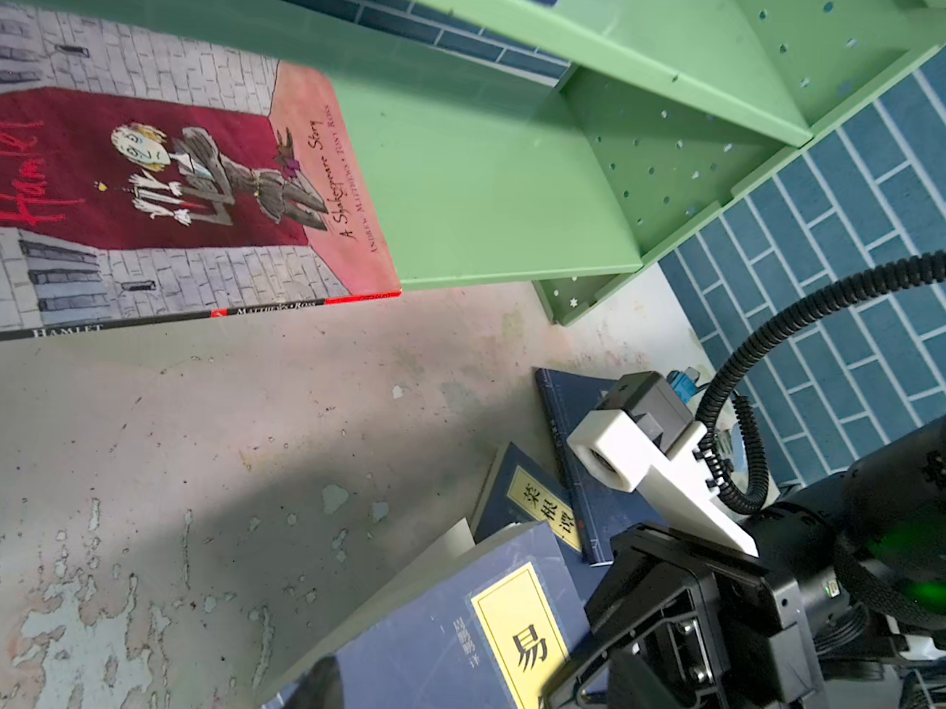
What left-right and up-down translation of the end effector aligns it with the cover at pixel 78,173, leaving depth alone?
Left 157 millimeters and up 74 millimeters.

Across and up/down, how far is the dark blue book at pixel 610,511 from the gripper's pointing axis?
Right 135 millimeters and down 214 millimeters.

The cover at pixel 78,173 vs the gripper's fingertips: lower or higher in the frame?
Higher.

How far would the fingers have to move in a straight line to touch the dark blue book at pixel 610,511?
Roughly 396 millimeters.

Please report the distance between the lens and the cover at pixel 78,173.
Roughly 198 millimeters.

